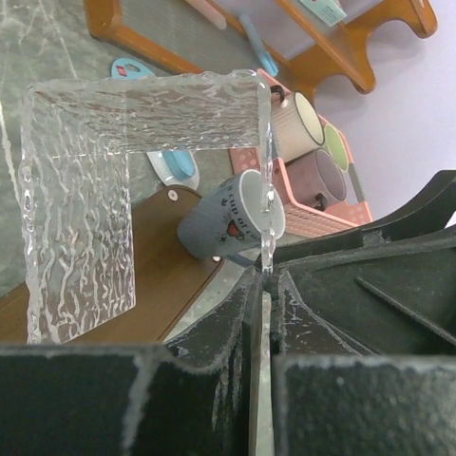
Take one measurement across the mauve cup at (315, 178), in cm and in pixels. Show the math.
Physical size ≈ 8.4 cm
Endpoints: (305, 155), (327, 206)
Apparent size = √((327 − 305)² + (206 − 155)²) = 56 px
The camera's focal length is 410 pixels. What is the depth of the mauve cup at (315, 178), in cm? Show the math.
Depth = focal length × physical size ÷ apparent size = 410 × 8.4 ÷ 56 = 61.5 cm
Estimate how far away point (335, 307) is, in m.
0.155
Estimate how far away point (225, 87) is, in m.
0.139
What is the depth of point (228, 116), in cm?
16.5
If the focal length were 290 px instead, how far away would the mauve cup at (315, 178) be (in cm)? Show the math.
Depth = focal length × physical size ÷ apparent size = 290 × 8.4 ÷ 56 = 43.5 cm
